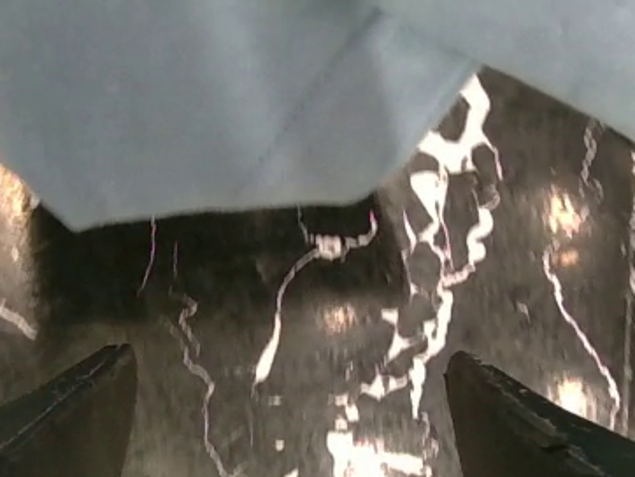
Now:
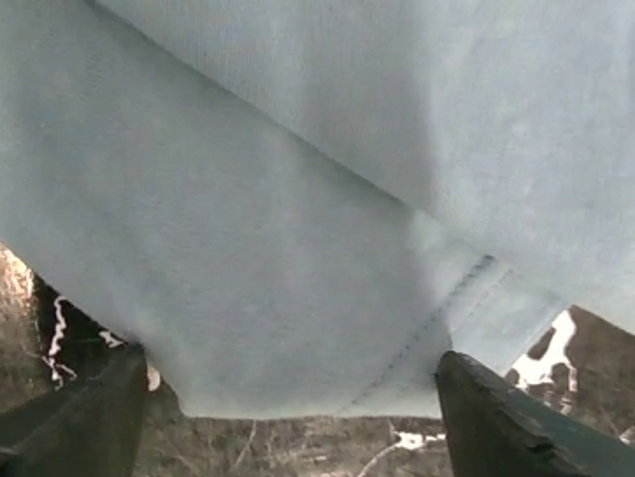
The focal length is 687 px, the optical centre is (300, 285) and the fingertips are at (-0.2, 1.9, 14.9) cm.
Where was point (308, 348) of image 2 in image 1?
[184, 129]
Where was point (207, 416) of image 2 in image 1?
[94, 226]
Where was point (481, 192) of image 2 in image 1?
out of view
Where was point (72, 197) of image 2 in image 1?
out of view
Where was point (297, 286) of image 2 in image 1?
[161, 58]
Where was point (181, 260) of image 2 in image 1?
[25, 38]
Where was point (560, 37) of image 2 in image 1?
out of view
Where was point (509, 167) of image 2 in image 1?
out of view
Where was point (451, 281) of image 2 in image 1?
[334, 43]
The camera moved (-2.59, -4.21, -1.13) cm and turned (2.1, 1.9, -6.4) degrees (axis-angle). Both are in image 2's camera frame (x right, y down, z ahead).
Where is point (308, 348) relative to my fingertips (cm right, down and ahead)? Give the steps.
Same point in image 1: (184, 129)
Lens distortion: small
Without the rotation = (184, 129) rotated by (-2.1, -1.9, 6.4) degrees = (178, 141)
Shift in y = 141 - 348 = -207 px
Pixels from centre = 141 - 285 = -144 px
Depth = (focal length × move down - pixels from centre × move ahead) / shift = (687 × (-4.21) - (-144) × (-1.13)) / (-207) = (-2892.27 - 162.72) / (-207) = -3054.99 / (-207) = 14.8 cm
Right of the camera = (x - centre x) × depth / focal length = (308 - 300) × 14.8 / 687 = 0.2 cm
Down from the camera = (y - centre y) × depth / focal length = (348 - 285) × 14.8 / 687 = 1.4 cm
From the fingertips = (right, down, depth) - fingertips = (0.2, 1.4, 14.8) - (-0.2, 1.9, 14.9) = (0.4, -0.5, -0.1) cm
Would closing now pinch that exact spot? yes
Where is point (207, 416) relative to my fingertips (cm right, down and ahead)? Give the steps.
Same point in image 1: (94, 226)
Lens distortion: small
Without the rotation = (94, 226) rotated by (-2.1, -1.9, 6.4) degrees = (76, 227)
Shift in y = 227 - 416 = -189 px
Pixels from centre = 227 - 285 = -58 px
Depth = (focal length × move down - pixels from centre × move ahead) / shift = (687 × (-4.21) - (-58) × (-1.13)) / (-189) = (-2892.27 - 65.54) / (-189) = -2957.81 / (-189) = 15.6 cm
Right of the camera = (x - centre x) × depth / focal length = (207 - 300) × 15.6 / 687 = -2.1 cm
Down from the camera = (y - centre y) × depth / focal length = (416 - 285) × 15.6 / 687 = 3.0 cm
From the fingertips = (right, down, depth) - fingertips = (-2.1, 3.0, 15.6) - (-0.2, 1.9, 14.9) = (-1.9, 1.1, 0.7) cm
Would closing now pinch that exact spot? maybe
